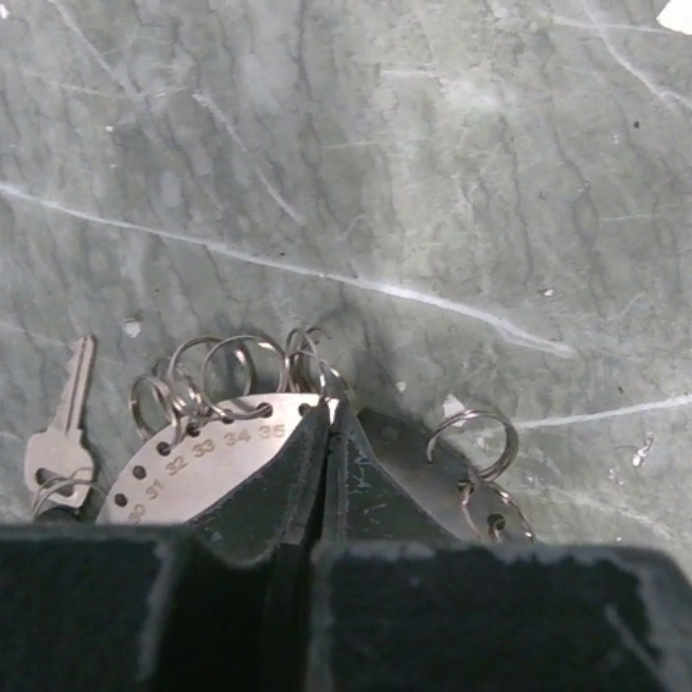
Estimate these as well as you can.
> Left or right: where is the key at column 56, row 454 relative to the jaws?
left
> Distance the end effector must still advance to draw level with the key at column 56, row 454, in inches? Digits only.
0.5
